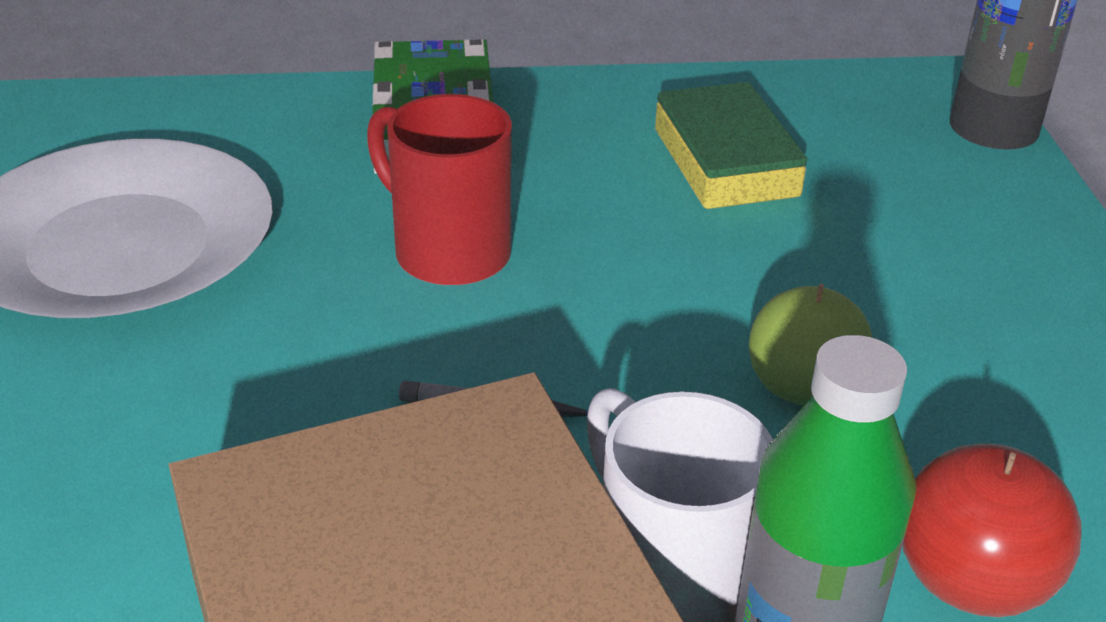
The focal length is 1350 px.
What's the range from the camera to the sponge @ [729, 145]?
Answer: roughly 84.3 cm
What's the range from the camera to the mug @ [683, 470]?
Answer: roughly 60.5 cm
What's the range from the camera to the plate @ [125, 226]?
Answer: roughly 80.5 cm
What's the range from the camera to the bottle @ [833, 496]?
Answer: roughly 46.4 cm
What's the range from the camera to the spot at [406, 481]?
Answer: roughly 55.0 cm
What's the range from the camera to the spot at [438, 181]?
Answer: roughly 72.9 cm
